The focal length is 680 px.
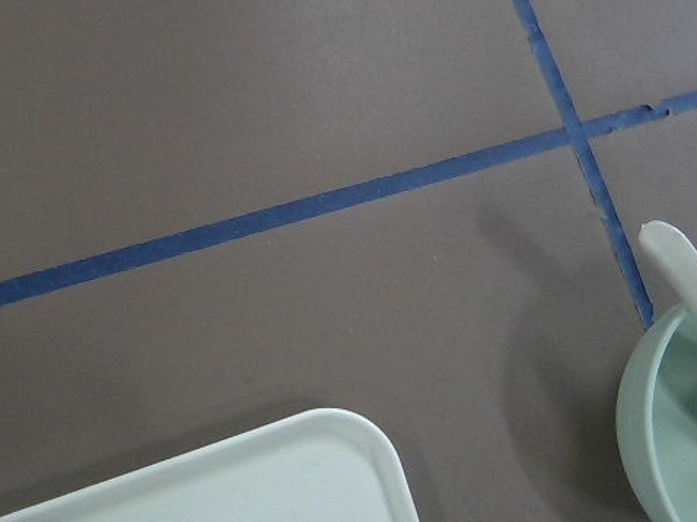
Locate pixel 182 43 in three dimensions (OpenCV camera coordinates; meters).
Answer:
(-0.078, -0.103, 0.317)

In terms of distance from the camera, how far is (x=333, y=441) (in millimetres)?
295

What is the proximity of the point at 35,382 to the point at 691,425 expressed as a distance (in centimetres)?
29.9

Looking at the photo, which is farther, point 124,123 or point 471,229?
point 471,229

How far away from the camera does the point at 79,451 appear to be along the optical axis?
27.6cm

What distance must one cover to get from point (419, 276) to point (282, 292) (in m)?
0.07

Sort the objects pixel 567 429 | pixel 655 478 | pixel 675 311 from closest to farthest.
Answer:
1. pixel 655 478
2. pixel 675 311
3. pixel 567 429

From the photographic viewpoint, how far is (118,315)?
0.947 ft

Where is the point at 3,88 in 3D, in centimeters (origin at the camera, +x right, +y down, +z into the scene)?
(-15.2, -7.6, 29.6)

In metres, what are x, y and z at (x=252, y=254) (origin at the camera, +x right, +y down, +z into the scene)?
(-0.043, -0.003, 0.306)

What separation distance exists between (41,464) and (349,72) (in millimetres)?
222

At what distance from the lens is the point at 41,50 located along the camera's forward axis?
0.30 metres

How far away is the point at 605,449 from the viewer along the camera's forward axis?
12.76 inches

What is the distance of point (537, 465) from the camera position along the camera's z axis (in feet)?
1.03

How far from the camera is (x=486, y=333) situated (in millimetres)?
322

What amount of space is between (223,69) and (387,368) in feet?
0.52

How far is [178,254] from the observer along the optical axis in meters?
0.30

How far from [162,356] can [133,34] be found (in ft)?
0.49

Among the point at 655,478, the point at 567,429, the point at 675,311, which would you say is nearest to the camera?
the point at 655,478

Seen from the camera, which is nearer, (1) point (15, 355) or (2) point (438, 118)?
(1) point (15, 355)

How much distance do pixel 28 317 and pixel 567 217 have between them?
25.5 cm

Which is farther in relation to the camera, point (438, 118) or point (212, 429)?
point (438, 118)

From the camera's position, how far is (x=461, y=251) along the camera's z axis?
0.33 meters
